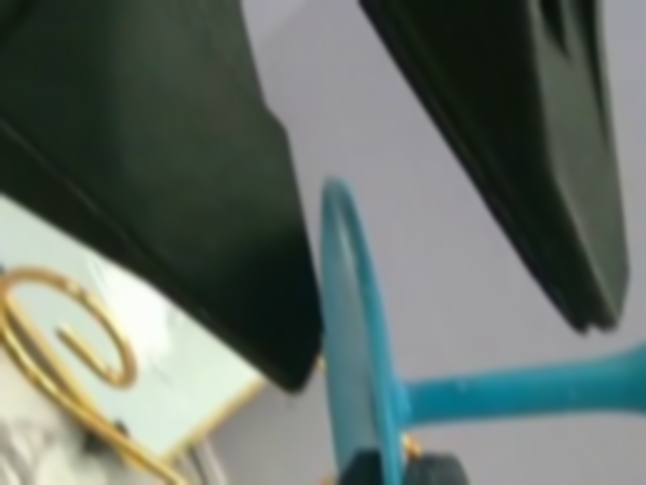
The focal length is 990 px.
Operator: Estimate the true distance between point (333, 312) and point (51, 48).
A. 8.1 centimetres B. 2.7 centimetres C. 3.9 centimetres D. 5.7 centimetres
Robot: D
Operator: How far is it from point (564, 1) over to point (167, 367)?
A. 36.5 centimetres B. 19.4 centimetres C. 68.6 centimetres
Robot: C
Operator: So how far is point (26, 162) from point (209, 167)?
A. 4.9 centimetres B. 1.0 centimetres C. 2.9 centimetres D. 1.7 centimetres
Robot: C
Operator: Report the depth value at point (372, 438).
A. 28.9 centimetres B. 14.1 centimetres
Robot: B
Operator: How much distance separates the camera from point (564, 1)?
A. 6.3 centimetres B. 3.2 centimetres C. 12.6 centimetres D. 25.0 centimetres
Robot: C
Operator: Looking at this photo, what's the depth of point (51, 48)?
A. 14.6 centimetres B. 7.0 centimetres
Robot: A
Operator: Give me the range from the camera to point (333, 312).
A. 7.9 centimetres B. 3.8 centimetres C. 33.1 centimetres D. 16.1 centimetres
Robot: D
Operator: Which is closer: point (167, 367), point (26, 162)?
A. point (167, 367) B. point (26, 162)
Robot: B
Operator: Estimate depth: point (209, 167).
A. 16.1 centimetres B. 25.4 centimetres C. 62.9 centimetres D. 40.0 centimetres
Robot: A
